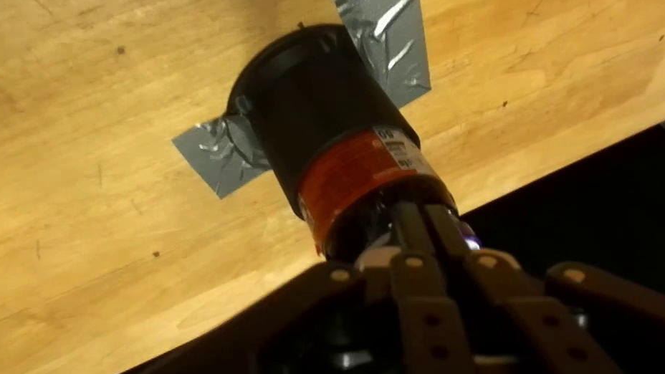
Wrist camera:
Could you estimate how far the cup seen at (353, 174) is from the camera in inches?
About 9.8 inches from the camera.
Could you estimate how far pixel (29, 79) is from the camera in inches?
About 9.5 inches from the camera.
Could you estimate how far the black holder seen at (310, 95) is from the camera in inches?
About 10.9 inches from the camera.
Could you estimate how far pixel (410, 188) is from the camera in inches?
About 9.7 inches from the camera.
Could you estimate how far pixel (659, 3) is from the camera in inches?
About 16.5 inches from the camera.
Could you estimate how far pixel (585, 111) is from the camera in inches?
About 19.7 inches from the camera.
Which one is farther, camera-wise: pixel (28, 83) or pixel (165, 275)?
That's pixel (165, 275).
